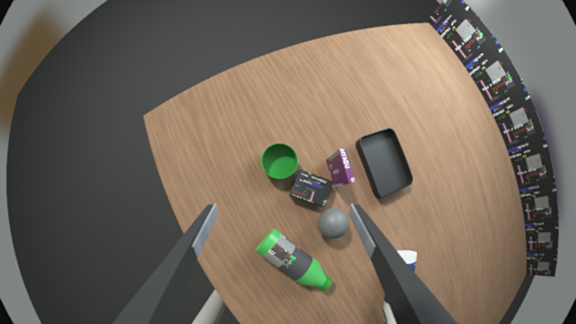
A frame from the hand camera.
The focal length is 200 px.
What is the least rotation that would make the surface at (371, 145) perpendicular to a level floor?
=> 90 degrees.
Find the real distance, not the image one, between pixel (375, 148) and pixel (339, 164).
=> 13.7 centimetres.
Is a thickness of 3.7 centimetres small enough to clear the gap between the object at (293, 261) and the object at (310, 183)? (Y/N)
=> Y.
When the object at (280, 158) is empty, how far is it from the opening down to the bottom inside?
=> 2.7 centimetres.
